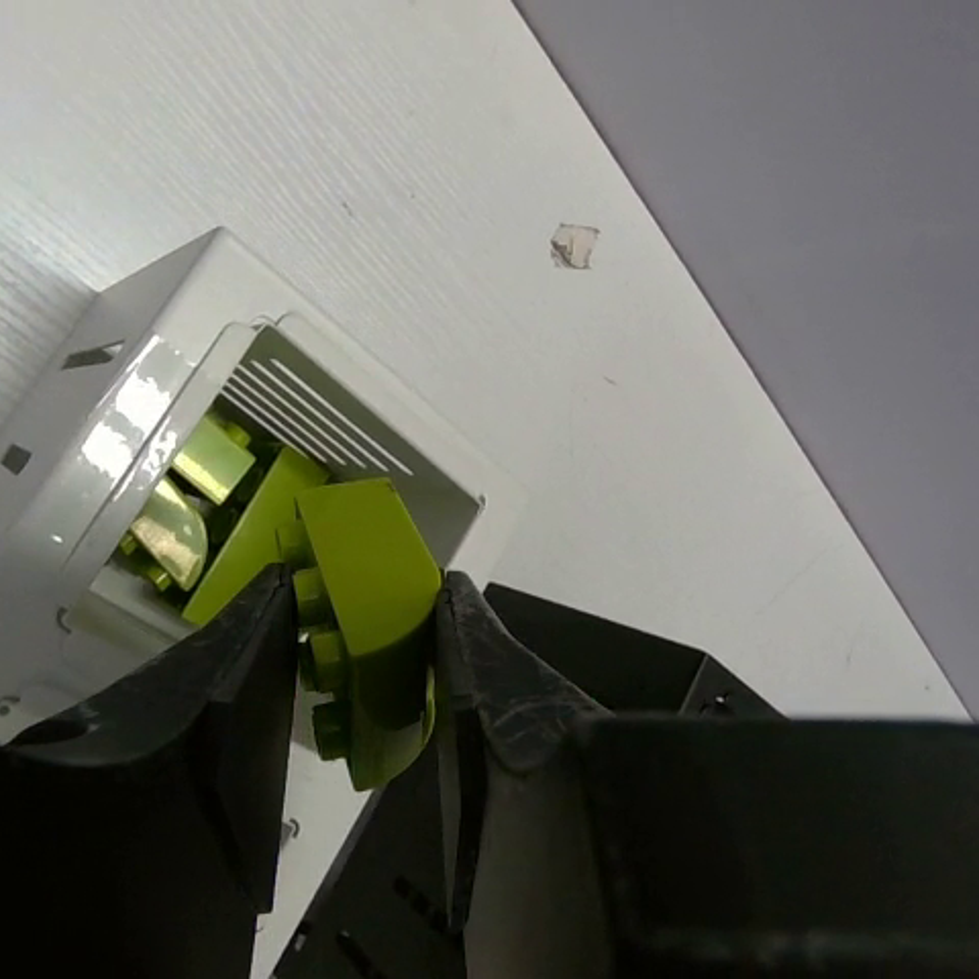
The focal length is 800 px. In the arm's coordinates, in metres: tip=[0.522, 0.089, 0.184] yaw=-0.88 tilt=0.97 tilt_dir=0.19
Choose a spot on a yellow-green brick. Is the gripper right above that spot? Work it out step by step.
Yellow-green brick: at (372, 612)
Going straight down, the gripper lands at: (368, 587)
Error right in the picture ≈ -0.007 m
Error up in the picture ≈ -0.001 m
Picture right, in the arm's axes = (cos(yaw), sin(yaw)) = (cos(-0.88), sin(-0.88)) = (0.637, -0.771)
Picture up, in the arm's axes = (-sin(yaw), cos(yaw)) = (0.771, 0.637)
Move = error right × picture right + error up × picture up = -0.007 × (0.637, -0.771) + (-0.001) × (0.771, 0.637) = (-0.005, 0.005) m
Target = tip + move = (0.522, 0.089) + (-0.005, 0.005) = (0.517, 0.094) m
Length of the move = √((-0.005)² + 0.005²) = 0.007 m
Lined up (within 0.02 m)? 0.007 < 0.02, so yes
